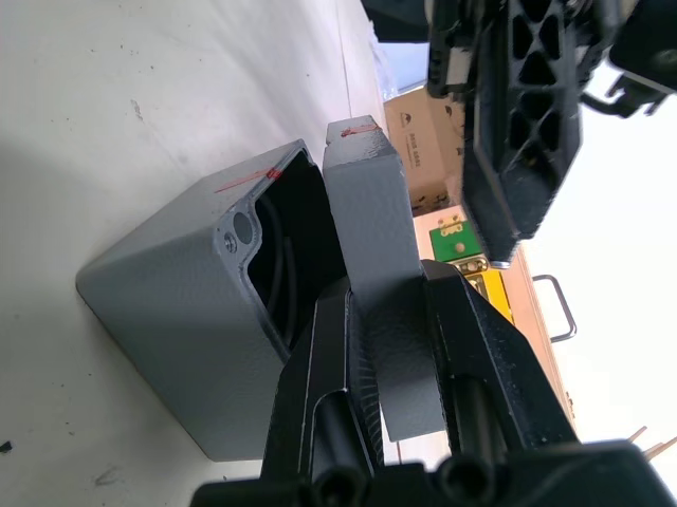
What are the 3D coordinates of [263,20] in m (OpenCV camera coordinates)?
(-0.046, -0.137, 0.245)

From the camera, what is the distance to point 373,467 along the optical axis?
67 mm

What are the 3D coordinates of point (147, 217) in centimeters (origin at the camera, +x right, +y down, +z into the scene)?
(-5.8, -1.0, 12.3)

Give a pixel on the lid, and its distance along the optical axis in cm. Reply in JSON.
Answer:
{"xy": [372, 226], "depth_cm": 8.3}

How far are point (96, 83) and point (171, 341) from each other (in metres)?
0.078

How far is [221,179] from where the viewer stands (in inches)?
5.50

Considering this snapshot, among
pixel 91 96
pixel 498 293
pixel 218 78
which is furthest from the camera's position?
pixel 498 293

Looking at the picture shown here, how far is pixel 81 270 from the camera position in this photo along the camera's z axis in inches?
3.84

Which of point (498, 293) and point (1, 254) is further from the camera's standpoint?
point (498, 293)

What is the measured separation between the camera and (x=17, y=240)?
0.085 meters

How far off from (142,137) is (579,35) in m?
0.135

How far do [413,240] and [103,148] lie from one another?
0.293 ft

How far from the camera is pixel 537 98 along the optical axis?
107 mm

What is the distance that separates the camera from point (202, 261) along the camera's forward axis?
0.089 m

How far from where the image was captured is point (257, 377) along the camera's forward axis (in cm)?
10.3

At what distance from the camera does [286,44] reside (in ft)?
0.886

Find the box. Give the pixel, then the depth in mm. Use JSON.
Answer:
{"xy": [196, 318], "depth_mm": 96}

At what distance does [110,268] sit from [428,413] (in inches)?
3.18

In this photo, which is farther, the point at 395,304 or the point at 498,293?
the point at 498,293
